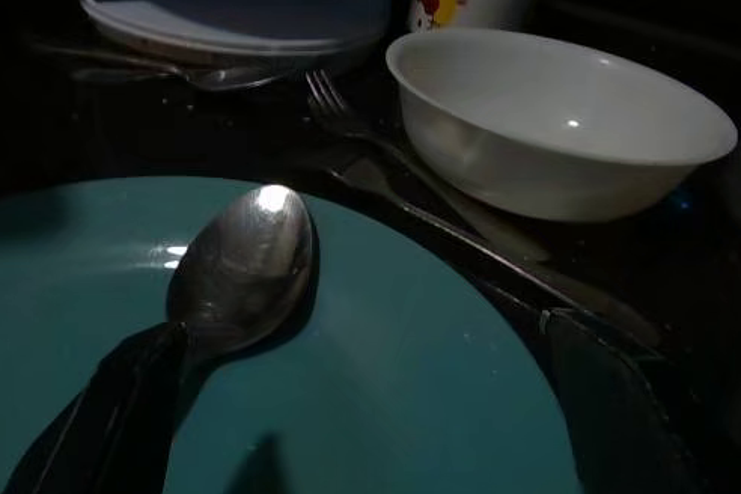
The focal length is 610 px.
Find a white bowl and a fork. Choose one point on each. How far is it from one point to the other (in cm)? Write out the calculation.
White bowl: at (562, 118), depth ≈ 31.9 cm
Fork: at (342, 115), depth ≈ 32.2 cm
Offset across the image ≈ 11.5 cm
Depth offset = 32.2 - 31.9 = 0.3 cm
Total distance = sqrt(offset across the image^2 + depth offset^2) = sqrt(11.5^2 + 0.3^2) = 11.5 cm
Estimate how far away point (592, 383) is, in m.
0.089
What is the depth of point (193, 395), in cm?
15.3
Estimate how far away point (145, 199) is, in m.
0.202
